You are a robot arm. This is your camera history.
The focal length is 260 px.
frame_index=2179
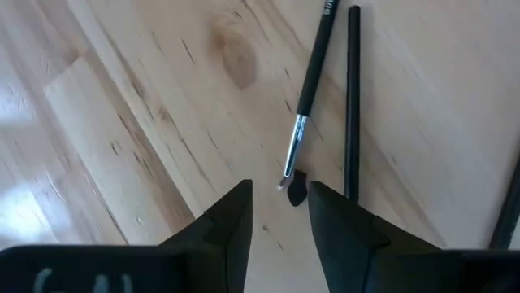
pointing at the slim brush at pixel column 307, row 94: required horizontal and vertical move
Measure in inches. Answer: right: 0.4 in / up: 1.5 in
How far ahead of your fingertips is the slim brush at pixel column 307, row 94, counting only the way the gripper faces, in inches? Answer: approx. 1.1 in
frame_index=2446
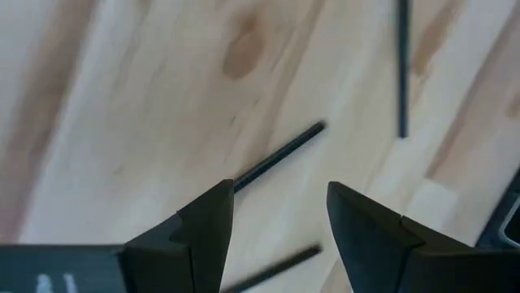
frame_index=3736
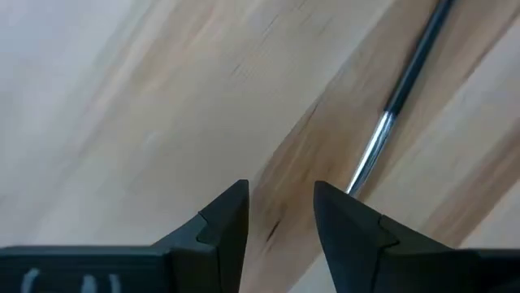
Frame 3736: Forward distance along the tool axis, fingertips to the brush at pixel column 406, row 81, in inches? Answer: approx. 0.5 in
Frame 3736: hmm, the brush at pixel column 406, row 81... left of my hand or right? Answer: right
